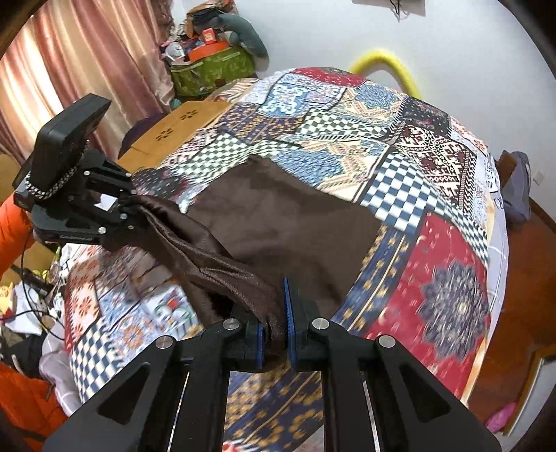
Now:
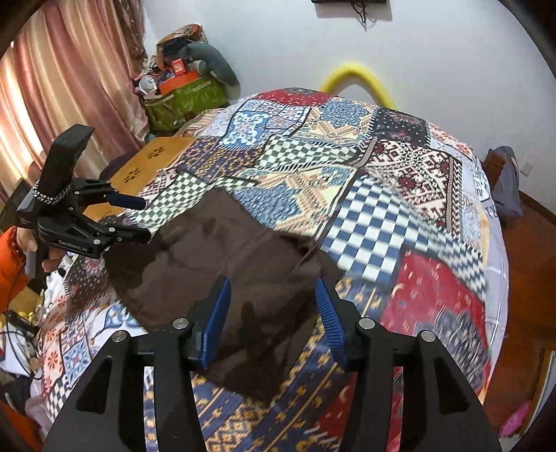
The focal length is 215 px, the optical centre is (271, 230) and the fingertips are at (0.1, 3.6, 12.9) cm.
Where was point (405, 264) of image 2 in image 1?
[427, 222]
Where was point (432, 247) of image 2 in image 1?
[447, 213]
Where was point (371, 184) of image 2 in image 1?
[401, 159]
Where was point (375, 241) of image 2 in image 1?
[404, 201]
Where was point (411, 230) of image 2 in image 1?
[431, 197]
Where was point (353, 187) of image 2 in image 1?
[387, 159]
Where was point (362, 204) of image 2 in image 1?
[395, 173]
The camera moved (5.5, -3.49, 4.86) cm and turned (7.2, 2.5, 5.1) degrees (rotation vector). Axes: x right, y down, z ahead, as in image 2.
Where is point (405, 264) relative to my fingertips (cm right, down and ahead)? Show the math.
Same point in image 1: (427, 222)
Lens distortion: too large to triangulate
Estimated depth ≈ 19.0 cm
Right of the camera ≈ 13.9 cm
Down from the camera ≈ 3.5 cm
Offset = (right, down, depth) − fingertips = (13.9, 3.5, 19.0) − (0.1, 3.6, 12.9) = (13.8, -0.1, 6.1) cm
Between the fingers? no
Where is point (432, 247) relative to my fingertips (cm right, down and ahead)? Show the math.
Same point in image 1: (447, 213)
Lens distortion: too large to triangulate
Estimated depth ≈ 18.8 cm
Right of the camera ≈ 17.8 cm
Down from the camera ≈ 1.9 cm
Offset = (right, down, depth) − fingertips = (17.8, 1.9, 18.8) − (0.1, 3.6, 12.9) = (17.7, -1.7, 5.9) cm
Between the fingers? no
